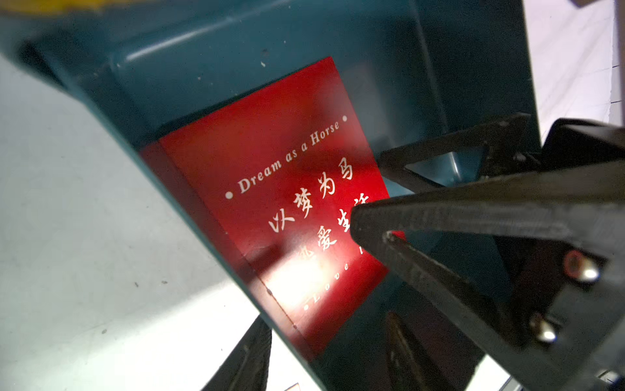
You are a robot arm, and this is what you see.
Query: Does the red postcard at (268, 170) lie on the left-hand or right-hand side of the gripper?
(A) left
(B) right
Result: (A)
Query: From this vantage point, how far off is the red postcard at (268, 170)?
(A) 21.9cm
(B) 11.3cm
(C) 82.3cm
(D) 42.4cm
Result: (B)
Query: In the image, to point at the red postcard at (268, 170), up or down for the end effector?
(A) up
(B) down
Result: (A)
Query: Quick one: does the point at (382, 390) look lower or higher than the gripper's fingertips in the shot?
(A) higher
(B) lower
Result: (B)
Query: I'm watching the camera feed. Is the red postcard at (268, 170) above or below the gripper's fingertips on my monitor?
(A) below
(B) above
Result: (B)
